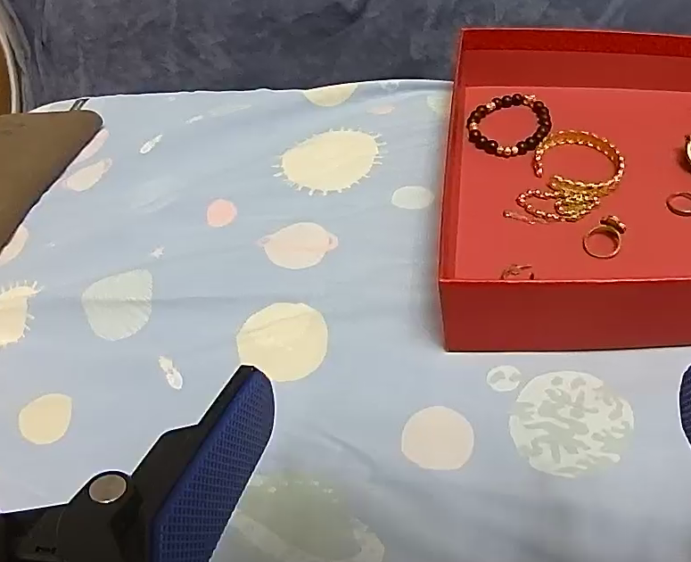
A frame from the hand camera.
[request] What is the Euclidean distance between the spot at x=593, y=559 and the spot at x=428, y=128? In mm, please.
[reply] about 283 mm
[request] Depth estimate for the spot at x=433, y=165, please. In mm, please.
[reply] about 333 mm
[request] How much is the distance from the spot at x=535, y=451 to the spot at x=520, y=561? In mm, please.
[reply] about 47 mm
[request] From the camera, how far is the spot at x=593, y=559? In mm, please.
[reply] about 173 mm
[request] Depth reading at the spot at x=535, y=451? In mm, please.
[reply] about 206 mm
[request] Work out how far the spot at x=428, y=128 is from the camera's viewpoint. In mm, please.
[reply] about 361 mm
